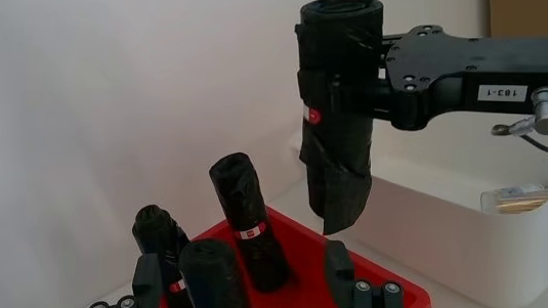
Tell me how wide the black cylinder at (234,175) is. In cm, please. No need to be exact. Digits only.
4

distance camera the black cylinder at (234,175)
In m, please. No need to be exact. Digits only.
0.39

